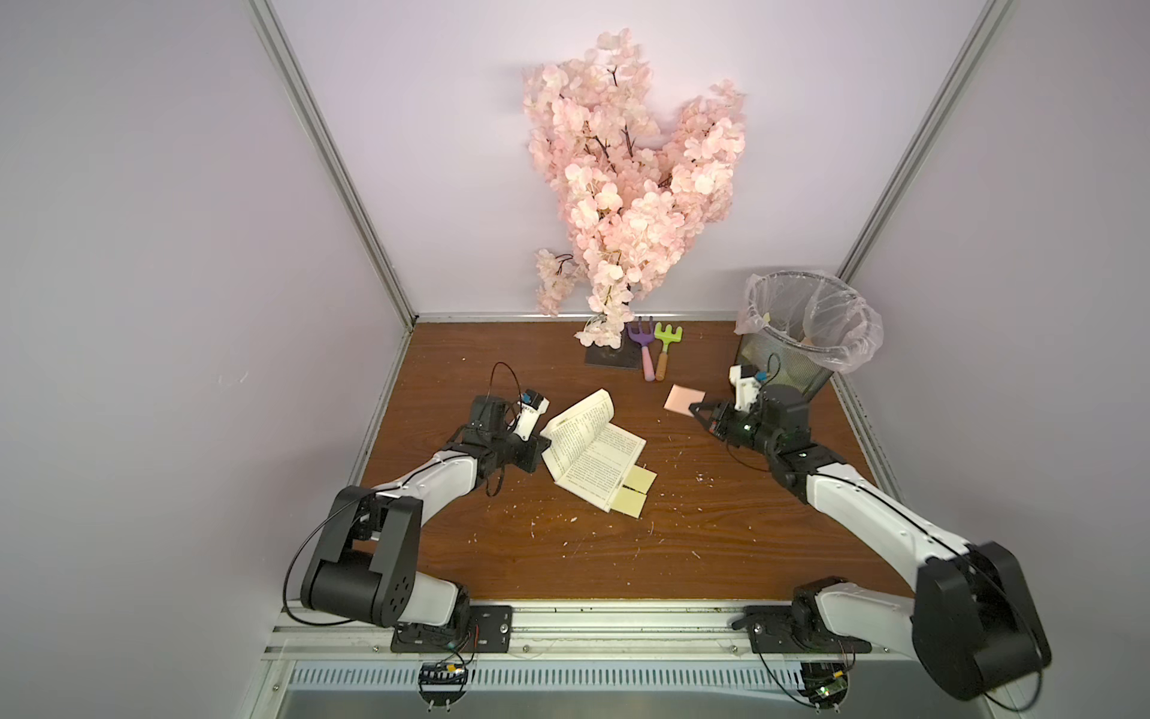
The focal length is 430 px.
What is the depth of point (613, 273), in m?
0.721
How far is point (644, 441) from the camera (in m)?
0.978
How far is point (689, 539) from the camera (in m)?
0.854
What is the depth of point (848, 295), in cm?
90.5
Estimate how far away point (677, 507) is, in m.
0.887
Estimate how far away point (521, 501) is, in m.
0.901
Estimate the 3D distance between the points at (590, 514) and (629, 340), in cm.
47.8
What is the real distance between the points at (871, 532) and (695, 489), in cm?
42.6
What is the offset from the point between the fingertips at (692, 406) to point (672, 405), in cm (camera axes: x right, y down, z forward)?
-3.2, 0.3, 3.4
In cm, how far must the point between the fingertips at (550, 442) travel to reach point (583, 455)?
8.7
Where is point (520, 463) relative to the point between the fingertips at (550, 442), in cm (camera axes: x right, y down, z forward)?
-4.8, 2.3, -8.8
